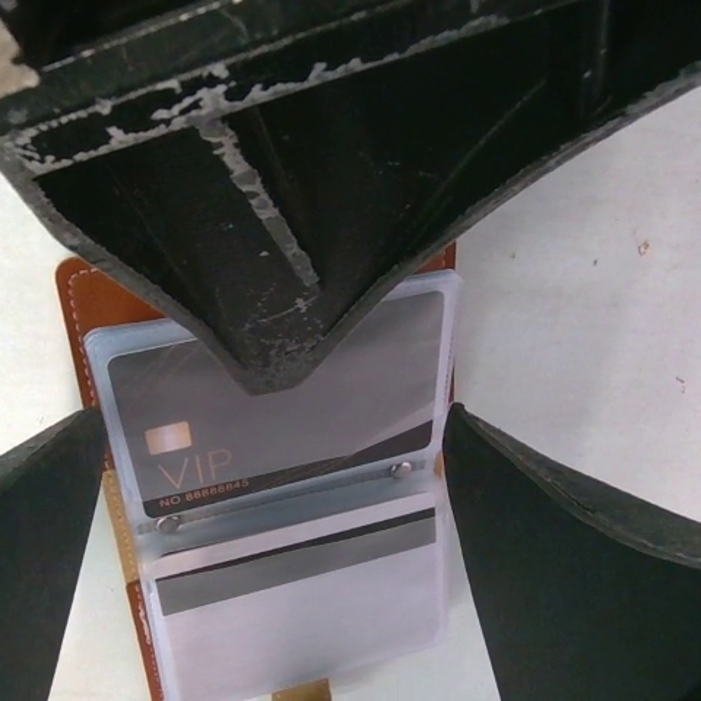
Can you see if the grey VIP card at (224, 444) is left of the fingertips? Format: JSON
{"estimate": true}
